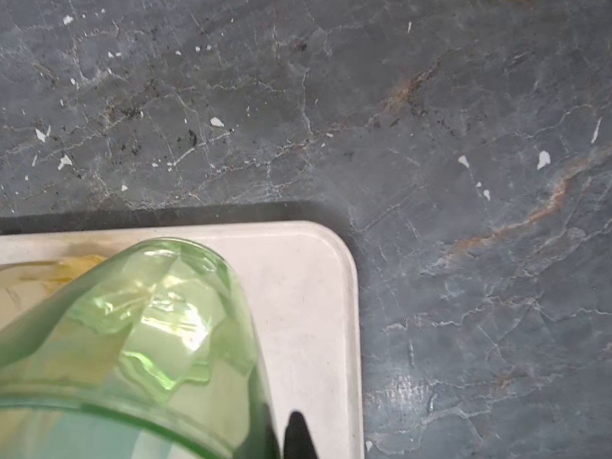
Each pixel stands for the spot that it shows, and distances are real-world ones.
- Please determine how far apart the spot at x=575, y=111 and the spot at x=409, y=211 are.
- Roughly 11.4 cm in a straight line.
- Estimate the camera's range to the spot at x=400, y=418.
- Depth: 26.1 cm.
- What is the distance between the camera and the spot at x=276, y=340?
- Estimated at 25.3 cm.
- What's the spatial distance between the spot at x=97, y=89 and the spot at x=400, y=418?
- I'd say 29.3 cm.
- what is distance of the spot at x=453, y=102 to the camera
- The camera is 24.1 cm from the spot at x=453, y=102.
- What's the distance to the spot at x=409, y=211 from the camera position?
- 24.8 cm from the camera.
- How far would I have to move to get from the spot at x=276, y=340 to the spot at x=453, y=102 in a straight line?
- Approximately 18.4 cm.
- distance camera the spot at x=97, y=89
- Depth: 24.2 cm.
